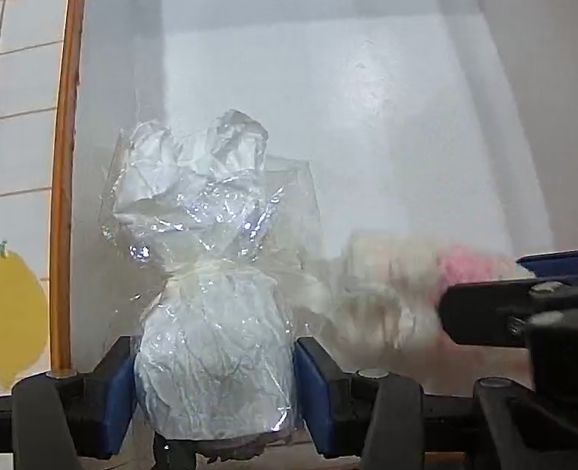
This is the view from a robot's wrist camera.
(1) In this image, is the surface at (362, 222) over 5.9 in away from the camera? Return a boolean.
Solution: true
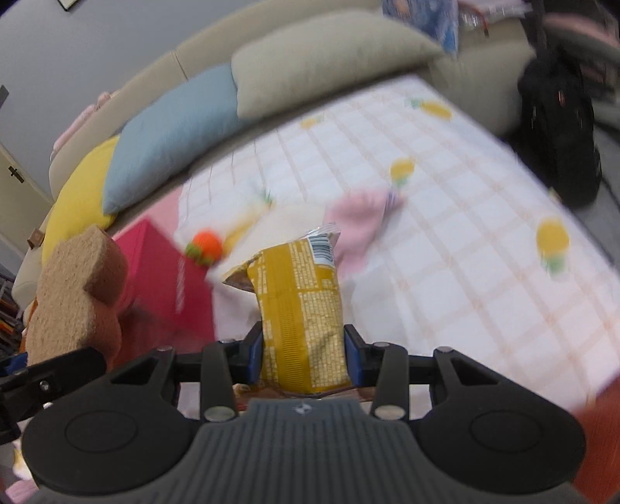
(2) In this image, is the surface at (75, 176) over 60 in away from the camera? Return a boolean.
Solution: false
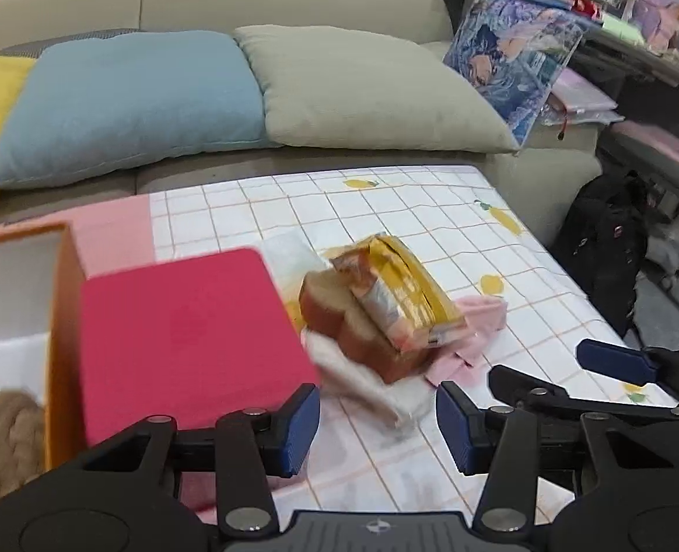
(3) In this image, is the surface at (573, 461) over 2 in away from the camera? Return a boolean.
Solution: true
